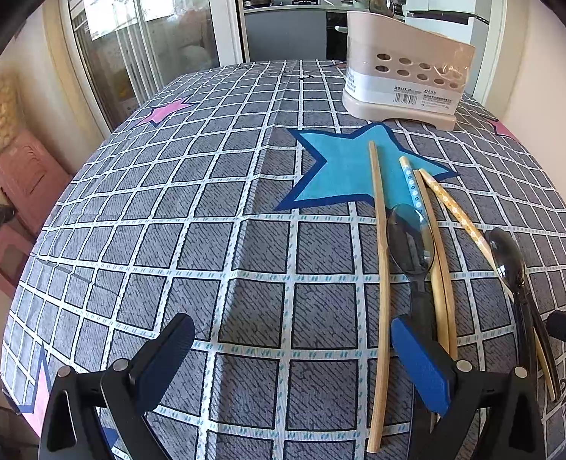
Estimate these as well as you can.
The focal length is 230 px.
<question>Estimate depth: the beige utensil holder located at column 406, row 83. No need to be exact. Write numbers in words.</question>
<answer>One hundred ninety-five millimetres.</answer>
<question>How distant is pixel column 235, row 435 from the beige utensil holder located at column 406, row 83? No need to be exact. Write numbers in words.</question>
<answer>Three hundred twenty-eight millimetres.</answer>
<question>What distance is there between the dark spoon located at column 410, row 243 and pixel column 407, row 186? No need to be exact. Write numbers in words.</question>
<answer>Fifty-nine millimetres.</answer>
